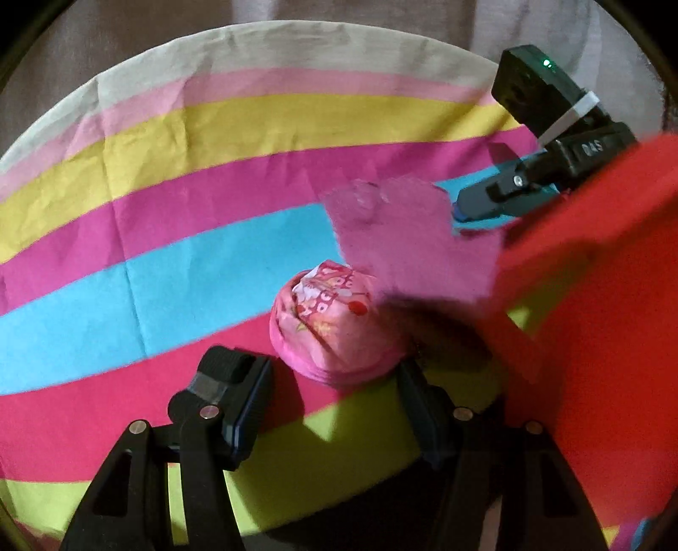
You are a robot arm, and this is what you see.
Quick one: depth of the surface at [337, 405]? Roughly 10.9 centimeters.
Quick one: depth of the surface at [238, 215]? Roughly 16.0 centimeters.
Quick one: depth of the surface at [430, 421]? Roughly 7.1 centimeters.
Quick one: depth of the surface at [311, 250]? Roughly 16.8 centimeters.
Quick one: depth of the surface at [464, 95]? Roughly 19.6 centimeters.
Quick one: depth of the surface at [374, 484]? Roughly 8.6 centimeters.
